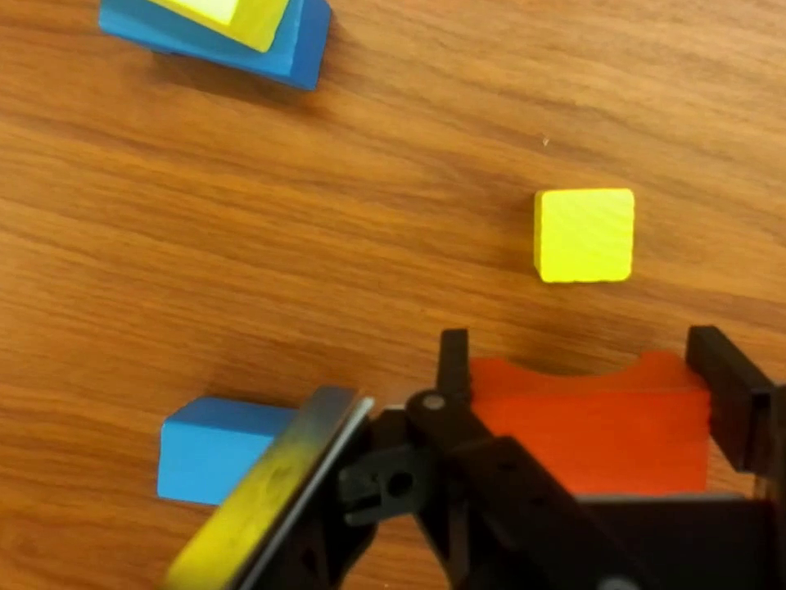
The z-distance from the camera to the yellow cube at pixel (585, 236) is 8 in.
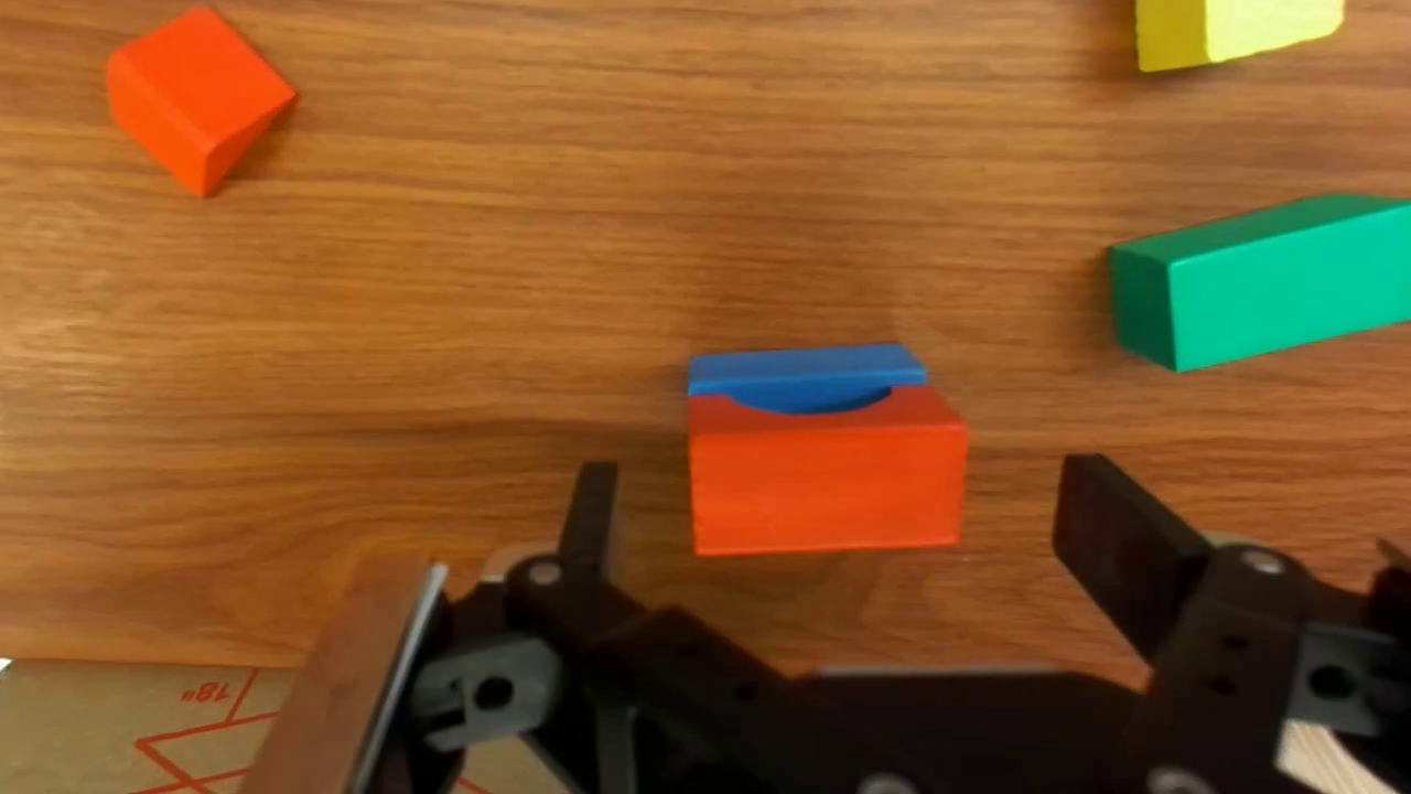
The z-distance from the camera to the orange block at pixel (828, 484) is 7 in.
